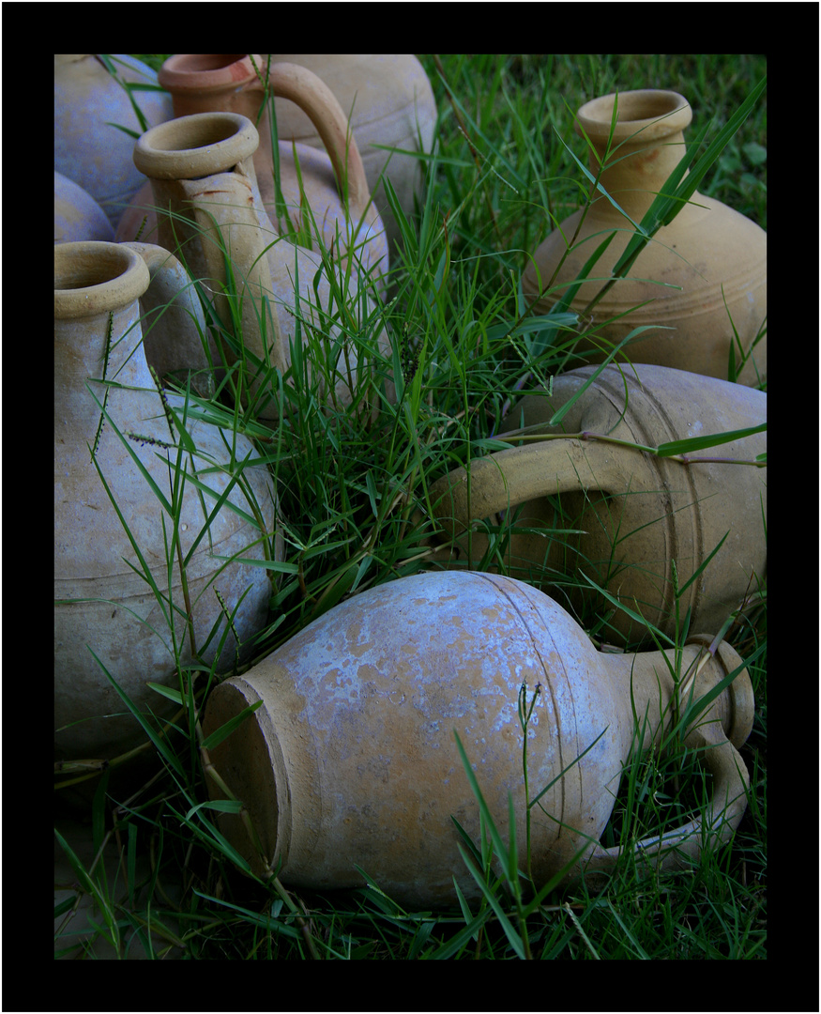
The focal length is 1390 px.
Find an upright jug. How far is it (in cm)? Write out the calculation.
Position in the image: (143, 514)
Opposite edges: (118, 245), (143, 740)
Span in the image = sqrt((143 - 118)^2 + (740 - 245)^2) = 496 px
True span ≈ 32.7 cm
Distance = focal length * true span / span in the image = 1390 * 32.7 / 496 = 91.6 cm
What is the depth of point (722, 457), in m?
1.012
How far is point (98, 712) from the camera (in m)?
0.933
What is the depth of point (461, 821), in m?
0.842
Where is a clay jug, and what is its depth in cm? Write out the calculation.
Position in the image: (402, 750)
Opposite edges: (211, 755), (750, 718)
Span in the image = sqrt((750 - 211)^2 + (755 - 718)^2) = 540 px
True span ≈ 33.3 cm
Distance = focal length * true span / span in the image = 1390 * 33.3 / 540 = 85.7 cm
